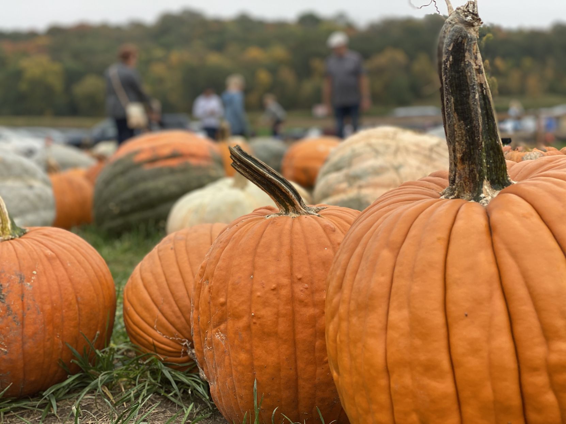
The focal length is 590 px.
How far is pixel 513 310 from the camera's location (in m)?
1.32

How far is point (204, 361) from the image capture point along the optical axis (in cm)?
210

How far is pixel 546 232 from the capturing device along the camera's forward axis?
136 centimetres

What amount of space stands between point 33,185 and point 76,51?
3156 inches

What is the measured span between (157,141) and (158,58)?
75765 millimetres

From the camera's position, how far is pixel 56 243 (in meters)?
2.57

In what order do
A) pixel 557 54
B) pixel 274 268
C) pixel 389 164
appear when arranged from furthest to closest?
pixel 557 54 > pixel 389 164 > pixel 274 268

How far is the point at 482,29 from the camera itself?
6.47 ft

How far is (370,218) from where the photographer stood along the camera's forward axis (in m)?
1.65

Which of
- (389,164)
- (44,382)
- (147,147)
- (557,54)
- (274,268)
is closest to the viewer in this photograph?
(274,268)

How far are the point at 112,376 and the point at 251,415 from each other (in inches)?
33.5

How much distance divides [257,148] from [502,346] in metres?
9.06

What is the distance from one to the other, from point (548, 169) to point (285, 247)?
814 mm

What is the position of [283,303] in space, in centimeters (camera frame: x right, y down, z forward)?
(0, 28, 183)

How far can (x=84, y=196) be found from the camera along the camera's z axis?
6.83 metres

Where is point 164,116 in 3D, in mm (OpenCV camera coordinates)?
(-8847, -7146, 43719)

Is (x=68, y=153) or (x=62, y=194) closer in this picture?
(x=62, y=194)

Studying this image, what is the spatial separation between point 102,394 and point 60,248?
26.0 inches

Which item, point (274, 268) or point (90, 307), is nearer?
point (274, 268)

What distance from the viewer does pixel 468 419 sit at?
52.8 inches

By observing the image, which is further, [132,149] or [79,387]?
[132,149]

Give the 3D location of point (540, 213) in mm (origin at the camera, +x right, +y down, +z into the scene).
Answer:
(617, 4, 1402)

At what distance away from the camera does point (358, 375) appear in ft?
4.89
